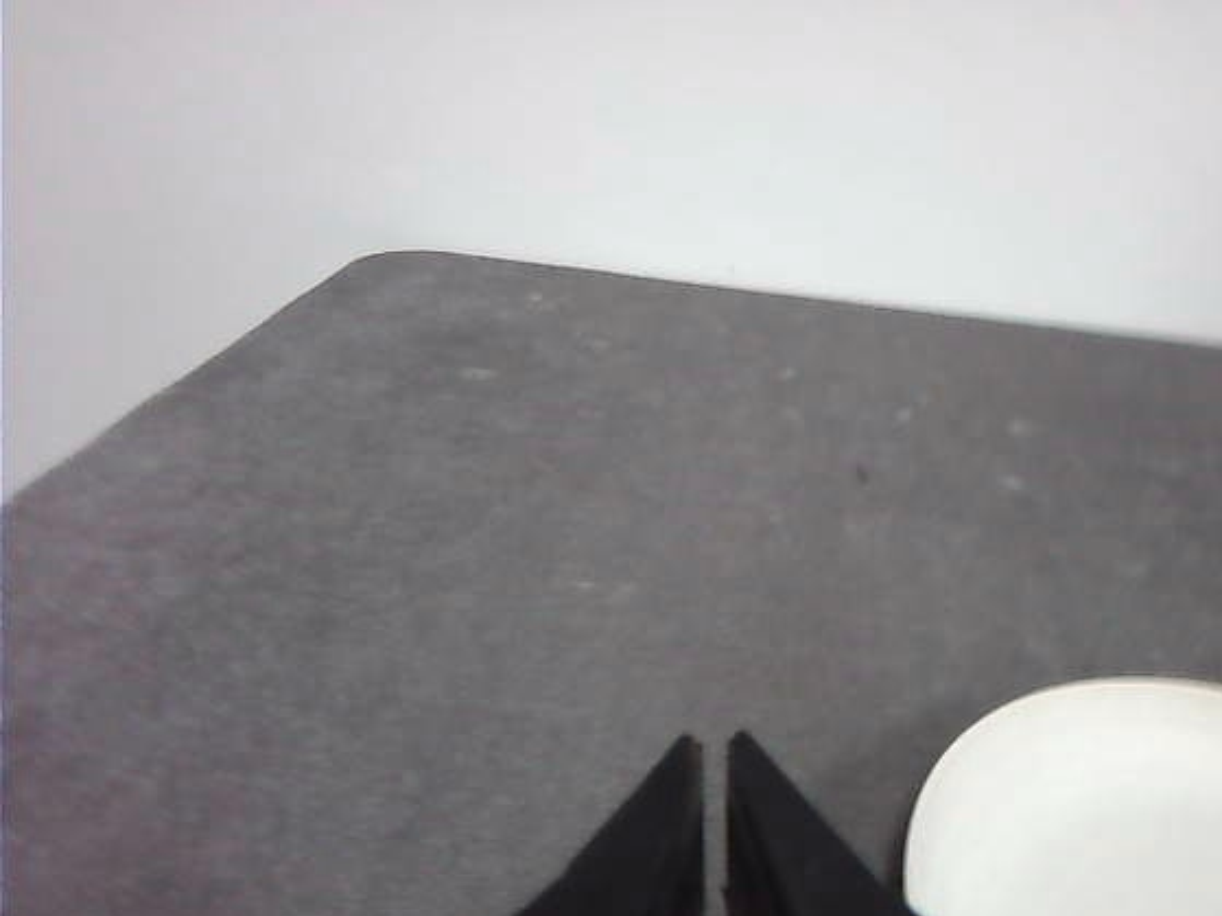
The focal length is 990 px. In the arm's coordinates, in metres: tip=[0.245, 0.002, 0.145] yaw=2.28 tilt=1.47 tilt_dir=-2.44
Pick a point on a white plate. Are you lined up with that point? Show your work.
White plate: at (1170, 864)
Spot straight below the gripper: below the image
Gap right in the image ≈ 0.145 m
Gap up in the image ≈ 0.121 m
Image right, in the arm's axes = (cos(yaw), sin(yaw)) = (cos(2.28), sin(2.28)) = (-0.651, 0.759)
Image up, in the arm's axes = (-sin(yaw), cos(yaw)) = (-0.759, -0.651)
Move = gap right * image right + gap up * image up = 0.145 * (-0.651, 0.759) + 0.121 * (-0.759, -0.651) = (-0.186, 0.031) m
Goal = tip + move = (0.245, 0.002) + (-0.186, 0.031) = (0.059, 0.033) m
Distance to move = sqrt((-0.186)^2 + 0.031^2) = 0.189 m
Lined up (within 0.02 m)? 0.189 >= 0.02, so no
